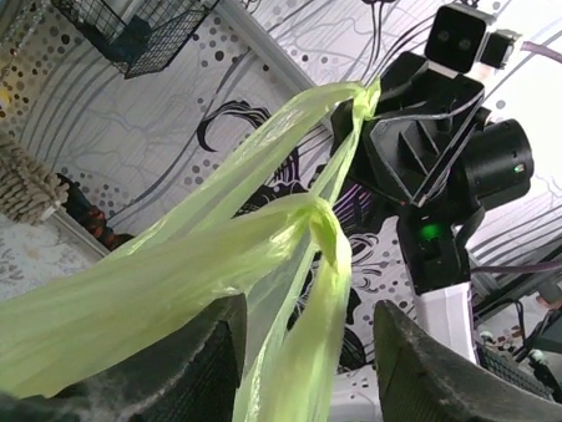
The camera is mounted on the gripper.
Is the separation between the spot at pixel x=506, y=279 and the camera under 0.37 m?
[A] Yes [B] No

B

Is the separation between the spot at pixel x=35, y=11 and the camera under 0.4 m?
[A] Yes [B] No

B

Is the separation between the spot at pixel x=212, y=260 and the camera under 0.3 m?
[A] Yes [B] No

A

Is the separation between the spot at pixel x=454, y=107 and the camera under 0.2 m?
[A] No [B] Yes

A

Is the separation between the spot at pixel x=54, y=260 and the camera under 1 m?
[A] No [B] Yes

B

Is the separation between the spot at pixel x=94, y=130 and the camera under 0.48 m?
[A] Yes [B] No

B

